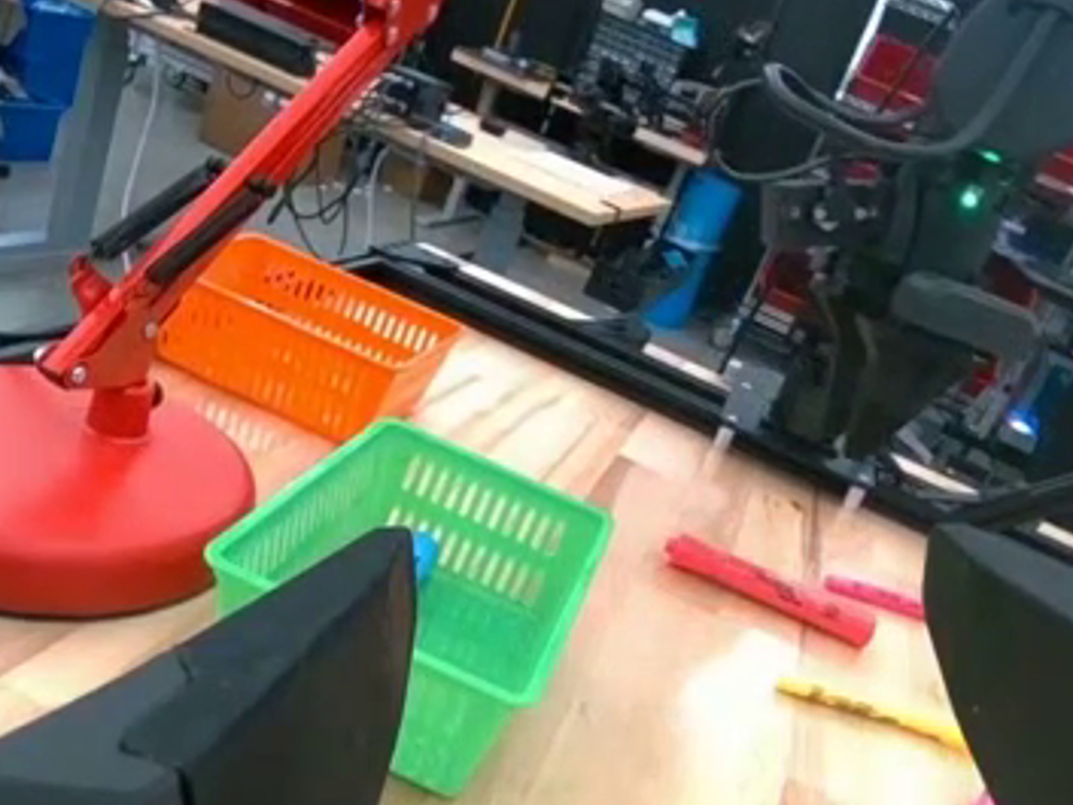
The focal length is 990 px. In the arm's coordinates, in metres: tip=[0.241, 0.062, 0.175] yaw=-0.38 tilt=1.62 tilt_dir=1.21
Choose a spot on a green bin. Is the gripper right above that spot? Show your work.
Green bin: pixel (518, 533)
Going straight down, the gripper lands: below the picture
Gap right in the picture: about 0.009 m
Gap up in the picture: about 0.304 m
Picture right, in the arm's axes = (cos(yaw), sin(yaw)) = (cos(-0.38), sin(-0.38)) = (0.929, -0.371)
Picture up, in the arm's axes = (-sin(yaw), cos(yaw)) = (0.371, 0.929)
Move = gap right * picture right + gap up * picture up = 0.009 * (0.929, -0.371) + 0.304 * (0.371, 0.929) = (0.121, 0.279) m
Target = tip + move = (0.241, 0.062) + (0.121, 0.279) = (0.362, 0.341) m
Length of the move = sqrt(0.121^2 + 0.279^2) = 0.304 m
Lined up (within 0.02 m)? 0.304 >= 0.02, so no
